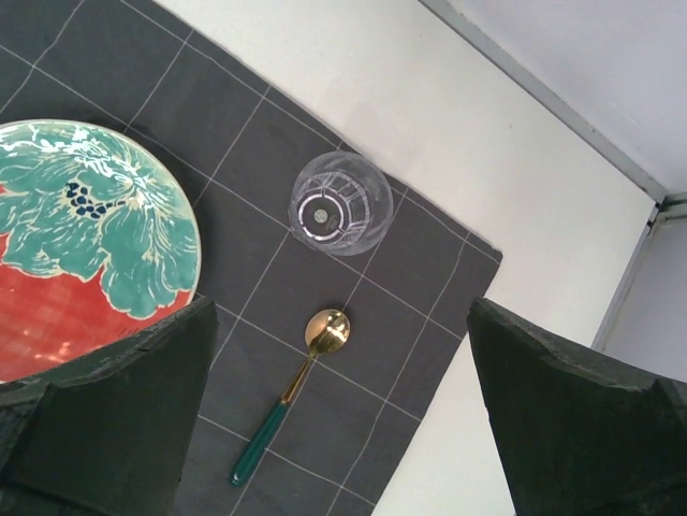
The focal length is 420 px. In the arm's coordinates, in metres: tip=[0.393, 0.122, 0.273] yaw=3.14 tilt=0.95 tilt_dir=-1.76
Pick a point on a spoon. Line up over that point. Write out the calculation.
Spoon: pixel (327, 330)
Where the gripper would land: (272, 284)
Offset right in the picture ≈ 0.049 m
Offset up in the picture ≈ -0.042 m
Picture right, in the arm's axes = (cos(yaw), sin(yaw)) = (cos(3.14), sin(3.14)) = (-1.000, 0.002)
Picture up, in the arm's axes = (-sin(yaw), cos(yaw)) = (-0.002, -1.000)
Move = offset right · picture right + offset up · picture up = 0.049 · (-1.000, 0.002) + (-0.042) · (-0.002, -1.000) = (-0.049, 0.042) m
Target = tip + move = (0.393, 0.122) + (-0.049, 0.042) = (0.344, 0.164) m
Distance to move = √((-0.049)² + 0.042²) = 0.065 m
Lined up already (within 0.02 m)? 0.065 ≥ 0.02, so no
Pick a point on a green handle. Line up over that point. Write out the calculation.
Green handle: pixel (253, 450)
Where the gripper would land: (272, 284)
Offset right in the picture ≈ -0.017 m
Offset up in the picture ≈ -0.154 m
Picture right, in the arm's axes = (cos(yaw), sin(yaw)) = (cos(3.14), sin(3.14)) = (-1.000, 0.002)
Picture up, in the arm's axes = (-sin(yaw), cos(yaw)) = (-0.002, -1.000)
Move = offset right · picture right + offset up · picture up = -0.017 · (-1.000, 0.002) + (-0.154) · (-0.002, -1.000) = (0.017, 0.154) m
Target = tip + move = (0.393, 0.122) + (0.017, 0.154) = (0.410, 0.276) m
Distance to move = √(0.017² + 0.154²) = 0.155 m
Lined up already (within 0.02 m)? 0.155 ≥ 0.02, so no
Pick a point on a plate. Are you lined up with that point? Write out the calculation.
Plate: pixel (101, 241)
Where the gripper would land: (272, 284)
Offset right in the picture ≈ -0.147 m
Offset up in the picture ≈ 0.039 m
Picture right, in the arm's axes = (cos(yaw), sin(yaw)) = (cos(3.14), sin(3.14)) = (-1.000, 0.002)
Picture up, in the arm's axes = (-sin(yaw), cos(yaw)) = (-0.002, -1.000)
Move = offset right · picture right + offset up · picture up = -0.147 · (-1.000, 0.002) + 0.039 · (-0.002, -1.000) = (0.147, -0.039) m
Target = tip + move = (0.393, 0.122) + (0.147, -0.039) = (0.540, 0.083) m
Distance to move = √(0.147² + (-0.039)²) = 0.152 m
Lined up (within 0.02 m)? 0.152 ≥ 0.02, so no
